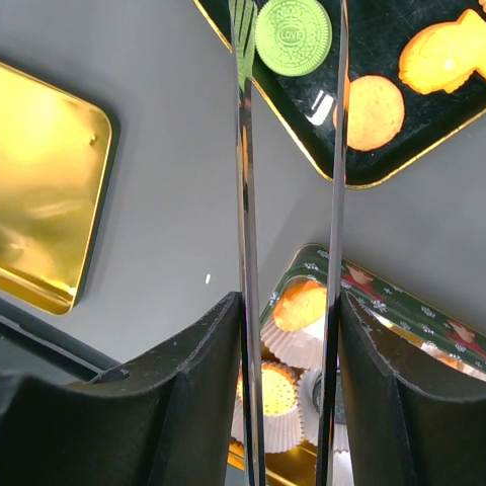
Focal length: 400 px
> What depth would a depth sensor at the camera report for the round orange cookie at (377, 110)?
Roughly 236 millimeters.
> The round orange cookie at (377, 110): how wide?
About 32 millimeters across.
